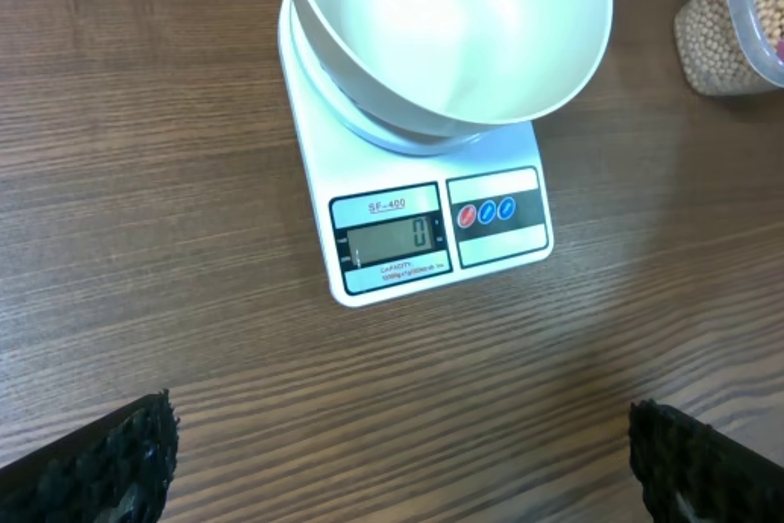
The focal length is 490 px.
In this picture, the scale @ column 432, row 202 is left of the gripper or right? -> Looks like right.
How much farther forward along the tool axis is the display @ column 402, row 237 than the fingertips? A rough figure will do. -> Close to 0.19m.
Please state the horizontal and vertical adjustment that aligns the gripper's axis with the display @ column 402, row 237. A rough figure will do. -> The gripper should go 0.01m left and 0.05m down.
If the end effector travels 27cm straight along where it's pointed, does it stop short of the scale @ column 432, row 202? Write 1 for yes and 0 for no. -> 0
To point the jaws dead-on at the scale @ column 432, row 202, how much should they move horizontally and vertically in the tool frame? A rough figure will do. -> It's 0.01m right and 0.03m down in the gripper's frame.
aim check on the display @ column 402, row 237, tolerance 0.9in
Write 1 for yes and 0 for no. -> 0
